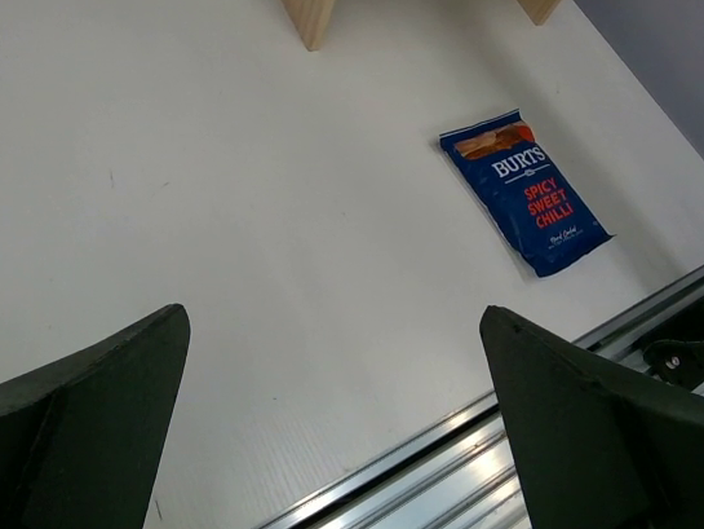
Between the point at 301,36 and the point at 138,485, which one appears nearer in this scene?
the point at 138,485

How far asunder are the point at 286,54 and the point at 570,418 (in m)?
0.560

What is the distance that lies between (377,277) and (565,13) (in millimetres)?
600

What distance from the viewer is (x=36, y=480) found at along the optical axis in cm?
7.4

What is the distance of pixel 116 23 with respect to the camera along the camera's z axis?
51.9 centimetres

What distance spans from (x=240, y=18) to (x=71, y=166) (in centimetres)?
26.9

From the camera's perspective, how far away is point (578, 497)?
9.3cm

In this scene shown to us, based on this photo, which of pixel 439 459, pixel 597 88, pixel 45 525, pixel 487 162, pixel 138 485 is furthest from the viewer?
pixel 597 88

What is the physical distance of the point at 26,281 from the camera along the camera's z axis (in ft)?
1.278

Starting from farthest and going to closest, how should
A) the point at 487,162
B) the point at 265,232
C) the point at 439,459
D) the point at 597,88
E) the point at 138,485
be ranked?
the point at 597,88 > the point at 487,162 > the point at 265,232 > the point at 439,459 > the point at 138,485

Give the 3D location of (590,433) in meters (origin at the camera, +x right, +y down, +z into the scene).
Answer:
(0.041, 0.029, 0.087)

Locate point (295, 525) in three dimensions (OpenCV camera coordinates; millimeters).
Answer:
(-42, 195, 378)

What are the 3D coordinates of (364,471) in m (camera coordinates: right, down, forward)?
(0.010, 0.166, 0.409)

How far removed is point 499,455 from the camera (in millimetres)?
449

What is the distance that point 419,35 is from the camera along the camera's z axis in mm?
656

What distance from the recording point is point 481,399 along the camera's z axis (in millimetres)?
466

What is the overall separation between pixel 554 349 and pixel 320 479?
13.14 inches

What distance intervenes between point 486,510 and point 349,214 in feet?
0.959

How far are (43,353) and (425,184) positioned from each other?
1.284 ft

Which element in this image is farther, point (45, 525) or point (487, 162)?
point (487, 162)

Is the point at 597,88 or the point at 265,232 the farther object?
the point at 597,88

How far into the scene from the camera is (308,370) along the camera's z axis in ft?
1.403

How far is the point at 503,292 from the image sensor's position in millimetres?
523
